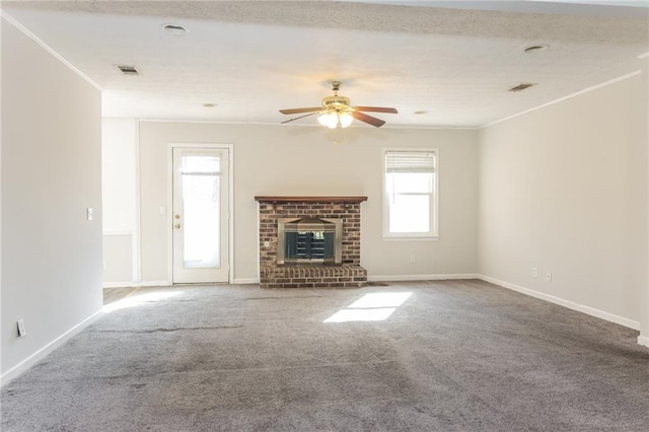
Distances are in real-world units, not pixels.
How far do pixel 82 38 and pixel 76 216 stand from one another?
1.61 meters

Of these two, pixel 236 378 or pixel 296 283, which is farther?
pixel 296 283

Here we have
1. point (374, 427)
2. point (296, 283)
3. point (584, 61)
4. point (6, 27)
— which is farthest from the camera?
point (296, 283)

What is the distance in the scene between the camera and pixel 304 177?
655cm

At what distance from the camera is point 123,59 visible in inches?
144

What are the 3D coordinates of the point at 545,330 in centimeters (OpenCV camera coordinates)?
(205, 106, 396)

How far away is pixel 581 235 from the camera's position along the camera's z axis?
4715 millimetres

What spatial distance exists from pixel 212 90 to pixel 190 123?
6.09 ft

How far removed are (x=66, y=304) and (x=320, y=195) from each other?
12.3 ft

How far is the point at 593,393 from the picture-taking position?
2.61m

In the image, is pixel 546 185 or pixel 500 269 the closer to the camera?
pixel 546 185

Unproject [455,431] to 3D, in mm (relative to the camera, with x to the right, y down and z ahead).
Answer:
(665, 1092, 2162)

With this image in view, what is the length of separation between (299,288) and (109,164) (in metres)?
3.29

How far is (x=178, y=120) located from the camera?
623 centimetres

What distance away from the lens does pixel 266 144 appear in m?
6.47

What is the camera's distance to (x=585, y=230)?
183 inches

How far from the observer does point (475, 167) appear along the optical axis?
696cm

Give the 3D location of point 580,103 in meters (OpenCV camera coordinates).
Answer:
(2.83, -1.24, 4.72)

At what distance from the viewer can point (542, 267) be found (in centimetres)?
537

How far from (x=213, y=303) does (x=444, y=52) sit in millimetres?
3656

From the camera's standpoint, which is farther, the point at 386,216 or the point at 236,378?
the point at 386,216

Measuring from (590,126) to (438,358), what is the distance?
315 cm

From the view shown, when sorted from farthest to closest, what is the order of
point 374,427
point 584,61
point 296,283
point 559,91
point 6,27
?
point 296,283, point 559,91, point 584,61, point 6,27, point 374,427
